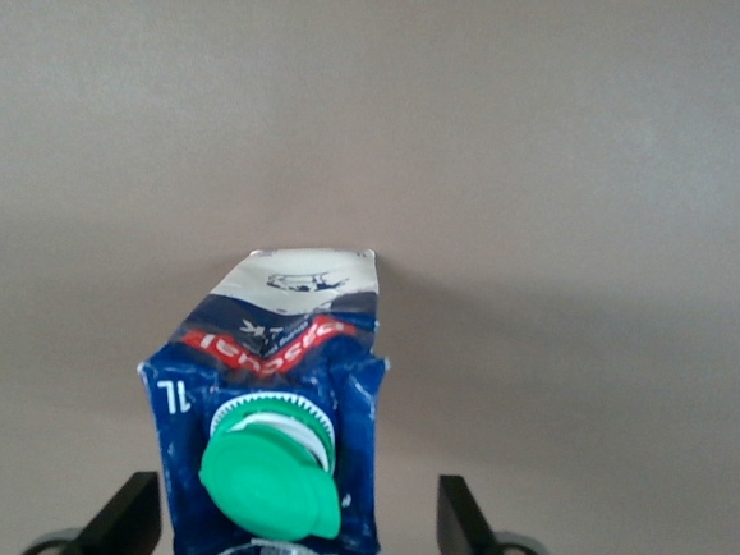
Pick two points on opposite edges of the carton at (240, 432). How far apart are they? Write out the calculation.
Actual size ≈ 5.5 cm
Edges: (157, 434), (374, 430)
Size in the image = √((374 - 157)² + (434 - 430)²) = 217 px
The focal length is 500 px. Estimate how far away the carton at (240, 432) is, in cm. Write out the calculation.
Depth = focal length · actual size / size in the image = 500 · 5.5 / 217 = 12.7 cm
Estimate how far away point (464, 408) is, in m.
0.318
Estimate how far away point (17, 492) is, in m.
0.350
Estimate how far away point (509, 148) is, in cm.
27.7
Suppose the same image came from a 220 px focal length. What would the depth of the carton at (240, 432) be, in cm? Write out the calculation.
Depth = focal length · actual size / size in the image = 220 · 5.5 / 217 = 5.6 cm
